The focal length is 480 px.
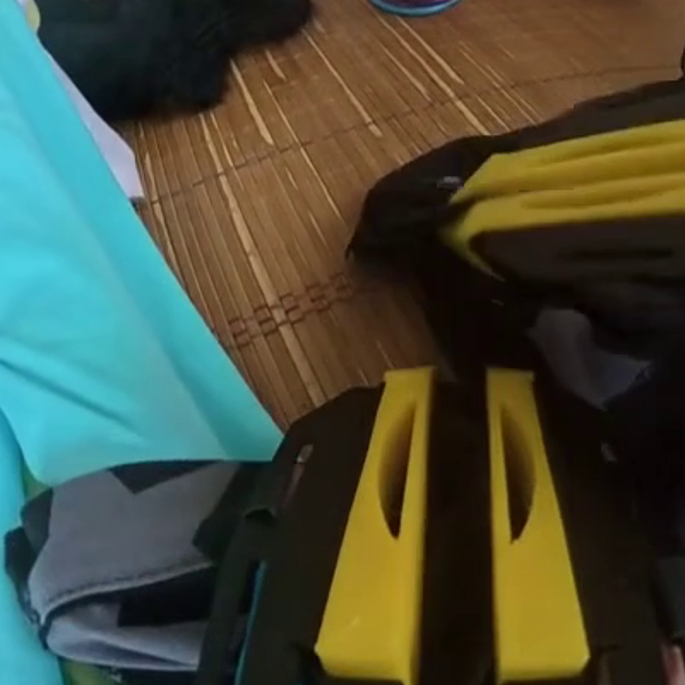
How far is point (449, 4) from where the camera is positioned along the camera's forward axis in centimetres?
32.5

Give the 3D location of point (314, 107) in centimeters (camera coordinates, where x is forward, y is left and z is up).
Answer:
(28.0, 2.3, 14.2)

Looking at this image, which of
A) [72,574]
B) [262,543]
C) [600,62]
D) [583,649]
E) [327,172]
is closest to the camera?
[583,649]

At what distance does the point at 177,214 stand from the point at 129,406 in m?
0.136

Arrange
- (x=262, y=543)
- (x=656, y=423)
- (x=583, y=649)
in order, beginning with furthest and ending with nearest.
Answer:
(x=656, y=423)
(x=262, y=543)
(x=583, y=649)

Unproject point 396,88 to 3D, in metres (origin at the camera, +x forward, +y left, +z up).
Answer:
(0.284, -0.027, 0.161)

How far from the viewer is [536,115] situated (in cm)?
26.7

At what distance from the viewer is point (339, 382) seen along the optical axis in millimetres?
203

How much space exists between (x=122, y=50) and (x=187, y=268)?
15.2 centimetres

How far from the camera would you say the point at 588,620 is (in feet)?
0.183

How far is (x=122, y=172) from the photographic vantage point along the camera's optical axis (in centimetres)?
25.3

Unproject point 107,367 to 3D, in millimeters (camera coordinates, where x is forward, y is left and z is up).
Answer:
(152, 77, -7)

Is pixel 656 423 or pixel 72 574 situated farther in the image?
pixel 656 423

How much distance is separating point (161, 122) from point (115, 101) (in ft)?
0.109

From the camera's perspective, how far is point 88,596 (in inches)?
4.26

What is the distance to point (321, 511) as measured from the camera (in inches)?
3.33

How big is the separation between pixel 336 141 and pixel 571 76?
0.584ft

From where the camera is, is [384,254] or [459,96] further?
[459,96]

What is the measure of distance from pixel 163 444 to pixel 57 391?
1.53 inches

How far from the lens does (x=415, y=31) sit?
0.315 metres

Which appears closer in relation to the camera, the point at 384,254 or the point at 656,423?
the point at 656,423

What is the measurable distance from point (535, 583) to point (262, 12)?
1.146 feet

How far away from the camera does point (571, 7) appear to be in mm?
336
